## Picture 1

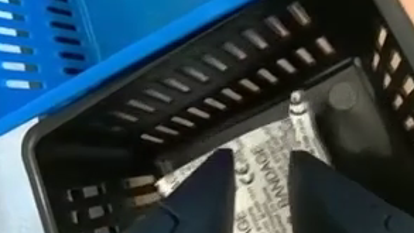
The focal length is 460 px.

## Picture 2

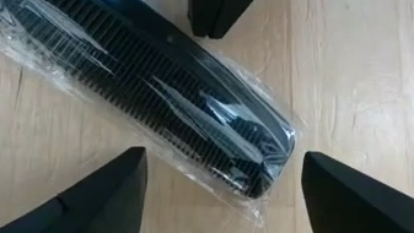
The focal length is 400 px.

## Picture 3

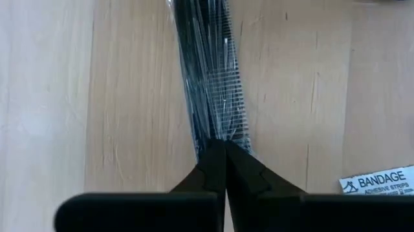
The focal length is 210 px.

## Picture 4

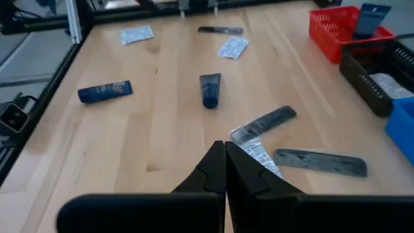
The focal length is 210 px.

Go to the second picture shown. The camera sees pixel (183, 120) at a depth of 105 mm.
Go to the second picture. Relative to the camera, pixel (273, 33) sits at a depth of 123 mm.
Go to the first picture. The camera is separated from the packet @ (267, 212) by 155 mm.
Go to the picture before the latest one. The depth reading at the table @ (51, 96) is 107 mm.
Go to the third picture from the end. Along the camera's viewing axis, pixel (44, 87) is 97 mm out.
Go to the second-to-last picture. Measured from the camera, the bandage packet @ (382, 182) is 101 mm away.
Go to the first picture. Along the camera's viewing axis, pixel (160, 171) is 174 mm out.
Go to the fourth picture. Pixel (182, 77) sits 467 mm from the camera.
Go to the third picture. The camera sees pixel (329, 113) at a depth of 101 mm.
